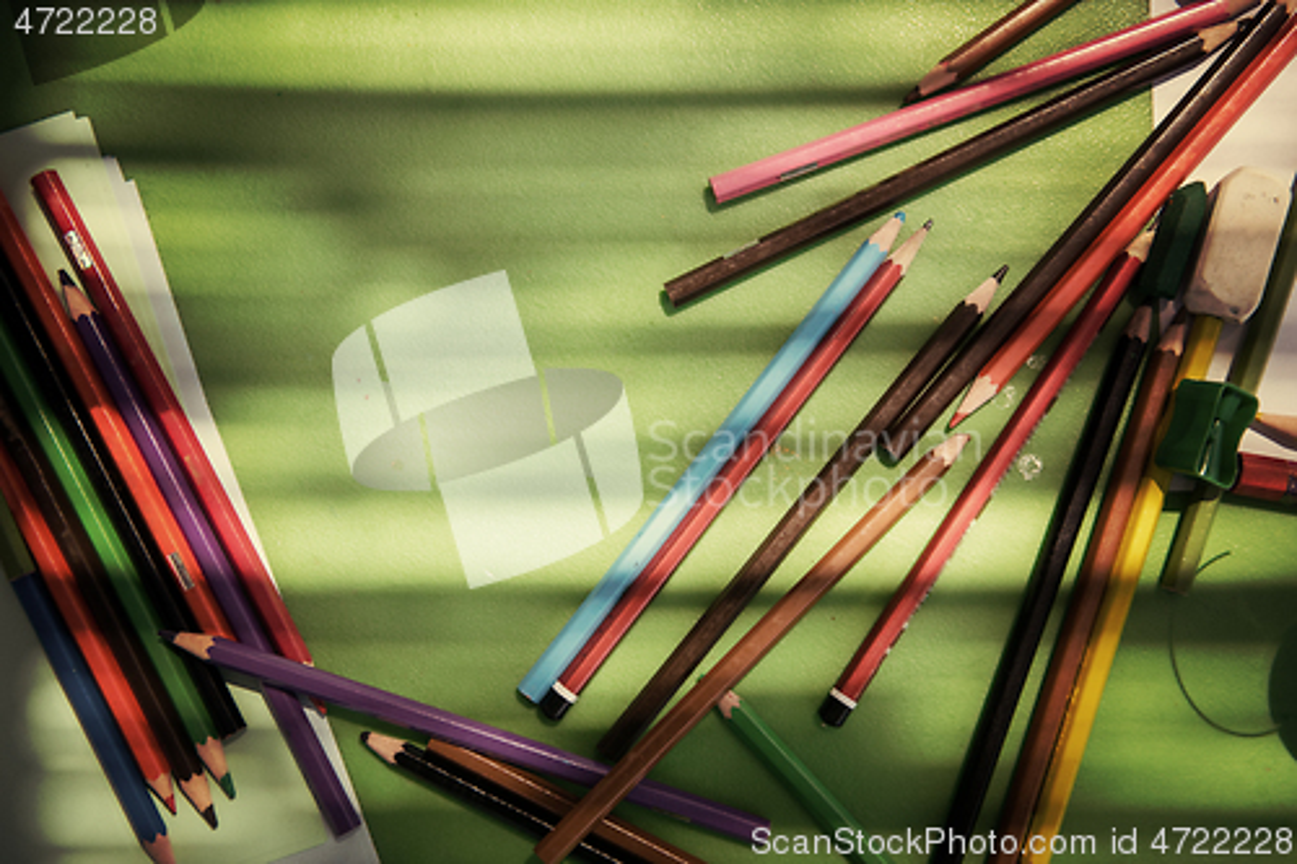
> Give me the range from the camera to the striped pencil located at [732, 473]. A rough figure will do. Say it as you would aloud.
Two hundred twenty-seven millimetres
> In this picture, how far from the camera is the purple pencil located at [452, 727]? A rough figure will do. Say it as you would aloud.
Two hundred twenty-eight millimetres
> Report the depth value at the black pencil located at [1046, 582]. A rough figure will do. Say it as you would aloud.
Two hundred twenty-seven millimetres
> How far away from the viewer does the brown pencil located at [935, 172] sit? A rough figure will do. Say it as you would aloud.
Two hundred twenty-eight millimetres
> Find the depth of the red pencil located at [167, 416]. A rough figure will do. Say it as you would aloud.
Two hundred thirty millimetres
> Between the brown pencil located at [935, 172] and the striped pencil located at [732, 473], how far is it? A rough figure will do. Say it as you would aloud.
One hundred millimetres
